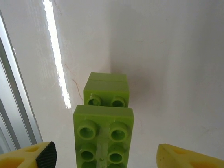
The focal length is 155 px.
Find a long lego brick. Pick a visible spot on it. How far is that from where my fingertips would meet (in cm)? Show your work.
Where the fingertips would meet: pixel (106, 149), depth ~ 9.4 cm
Long lego brick: pixel (103, 145), depth ~ 9.5 cm
Forward = object depth - fingertip depth = 9.5 - 9.4 = 0.1 cm
Right of the fingertips ~ -0.1 cm
Down from the fingertips ~ -0.2 cm
Distance = sqrt(forward**2 + right**2 + down**2) = sqrt(0.1**2 + (-0.1)**2 + (-0.2)**2) = 0.2 cm
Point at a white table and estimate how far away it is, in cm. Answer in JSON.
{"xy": [175, 59], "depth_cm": 16.6}
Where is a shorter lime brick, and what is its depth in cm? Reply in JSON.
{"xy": [106, 91], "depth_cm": 10.4}
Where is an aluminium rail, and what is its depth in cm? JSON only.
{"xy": [6, 102], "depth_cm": 20.8}
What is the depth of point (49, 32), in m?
0.163
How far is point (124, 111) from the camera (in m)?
0.090
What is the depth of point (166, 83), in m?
0.179
